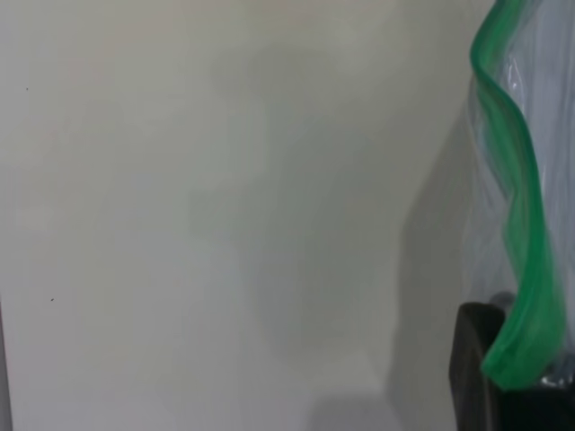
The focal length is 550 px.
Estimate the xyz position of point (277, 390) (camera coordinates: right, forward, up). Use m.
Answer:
(-0.009, 0.285, -0.087)

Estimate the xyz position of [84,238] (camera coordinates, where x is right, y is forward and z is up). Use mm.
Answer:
(-123, 328, -10)

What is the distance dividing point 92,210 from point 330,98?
0.523 ft

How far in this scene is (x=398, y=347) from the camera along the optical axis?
11.05 inches

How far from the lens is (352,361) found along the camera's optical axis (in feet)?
0.93

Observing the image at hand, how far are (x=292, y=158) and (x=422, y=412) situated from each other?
15.6cm

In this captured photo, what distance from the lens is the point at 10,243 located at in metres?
0.33

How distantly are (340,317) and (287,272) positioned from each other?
0.125ft

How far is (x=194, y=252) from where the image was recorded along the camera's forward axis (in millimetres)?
315

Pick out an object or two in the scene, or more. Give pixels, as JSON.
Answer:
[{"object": "wavy green zipper", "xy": [518, 206]}]

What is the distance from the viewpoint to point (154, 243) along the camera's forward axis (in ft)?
1.05

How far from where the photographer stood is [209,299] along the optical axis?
1.002 ft

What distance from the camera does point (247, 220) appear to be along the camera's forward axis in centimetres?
31.6

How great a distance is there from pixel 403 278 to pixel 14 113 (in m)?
0.26

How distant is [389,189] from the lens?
309mm
